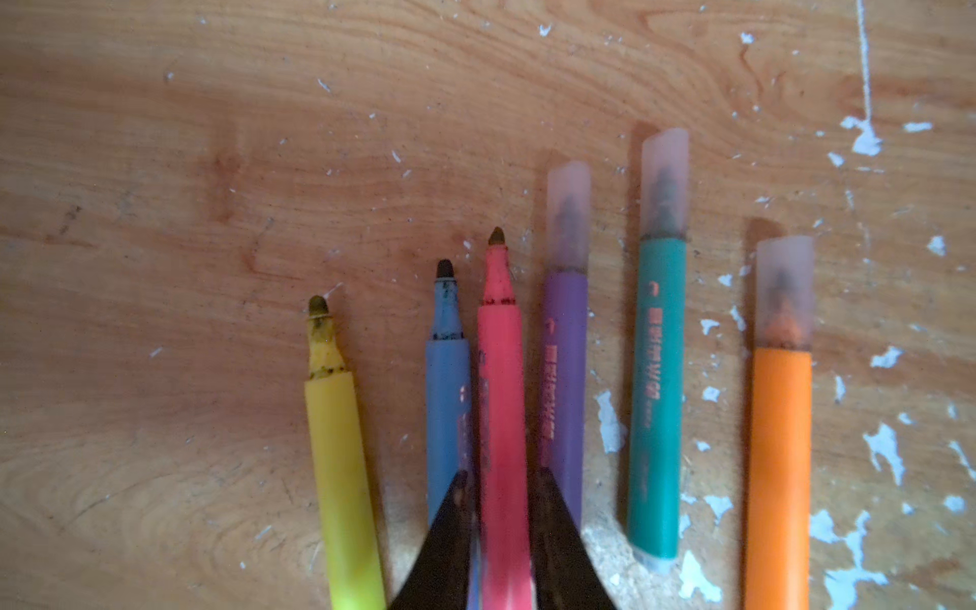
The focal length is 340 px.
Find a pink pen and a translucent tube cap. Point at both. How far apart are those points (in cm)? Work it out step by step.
Pink pen: at (506, 570), depth: about 9.4 cm
Translucent tube cap: at (784, 257), depth: about 11.6 cm
Difference across the image: about 12.6 cm
Depth difference = 11.6 - 9.4 = 2.2 cm
Distance = sqrt(difference across the image^2 + depth difference^2) = sqrt(12.6^2 + 2.2^2) = 12.8 cm
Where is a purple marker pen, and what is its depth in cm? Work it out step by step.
Pixel: (567, 208)
Edges: (542, 343), (586, 345)
Size in pixels = sqrt((586 - 542)^2 + (345 - 343)^2) = 44 px
Physical size: about 1.5 cm
Depth = focal length * physical size / size in pixels = 340 * 1.5 / 44 = 11.6 cm
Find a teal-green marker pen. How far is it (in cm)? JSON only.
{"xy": [659, 341], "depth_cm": 11.2}
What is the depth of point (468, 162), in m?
0.130
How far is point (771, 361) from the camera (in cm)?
11.4
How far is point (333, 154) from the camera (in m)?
0.131
